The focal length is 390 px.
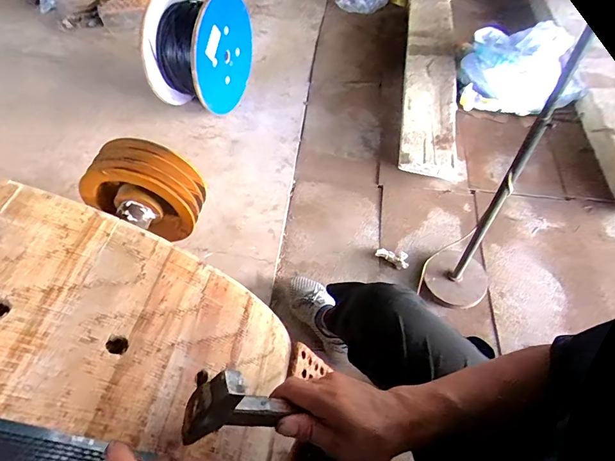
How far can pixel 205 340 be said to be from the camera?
39.6 centimetres

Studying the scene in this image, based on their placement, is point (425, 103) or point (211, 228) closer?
point (211, 228)

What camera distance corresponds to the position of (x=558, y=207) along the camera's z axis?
1.251 meters

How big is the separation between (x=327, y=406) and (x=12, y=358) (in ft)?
0.839

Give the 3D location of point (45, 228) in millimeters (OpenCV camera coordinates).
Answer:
(-230, -2, 345)

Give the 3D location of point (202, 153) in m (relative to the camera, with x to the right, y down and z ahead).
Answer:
(-0.386, -0.283, 1.434)

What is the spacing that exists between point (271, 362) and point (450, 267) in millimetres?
764

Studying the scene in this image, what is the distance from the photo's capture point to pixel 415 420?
38.1cm

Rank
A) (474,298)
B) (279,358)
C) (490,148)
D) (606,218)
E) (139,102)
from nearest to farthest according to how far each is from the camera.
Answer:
(279,358) < (474,298) < (606,218) < (490,148) < (139,102)

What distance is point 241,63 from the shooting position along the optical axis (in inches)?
59.86

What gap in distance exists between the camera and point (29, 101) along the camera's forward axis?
156.9 cm

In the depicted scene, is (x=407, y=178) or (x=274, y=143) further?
(x=274, y=143)

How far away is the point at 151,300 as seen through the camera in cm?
36.8

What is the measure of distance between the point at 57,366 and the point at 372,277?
90.9 centimetres

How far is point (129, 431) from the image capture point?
318mm

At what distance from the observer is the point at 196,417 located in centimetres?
30.5

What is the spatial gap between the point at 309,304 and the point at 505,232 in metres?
0.664

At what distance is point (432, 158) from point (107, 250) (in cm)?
112.1

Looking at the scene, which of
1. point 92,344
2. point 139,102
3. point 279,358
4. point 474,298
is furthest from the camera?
point 139,102

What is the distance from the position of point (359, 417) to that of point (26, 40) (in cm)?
225.0

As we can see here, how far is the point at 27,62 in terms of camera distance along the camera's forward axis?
1.678 metres

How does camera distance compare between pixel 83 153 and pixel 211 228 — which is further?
pixel 83 153

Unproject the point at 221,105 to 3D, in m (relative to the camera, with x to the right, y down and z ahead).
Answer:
(-0.324, -0.472, 1.483)
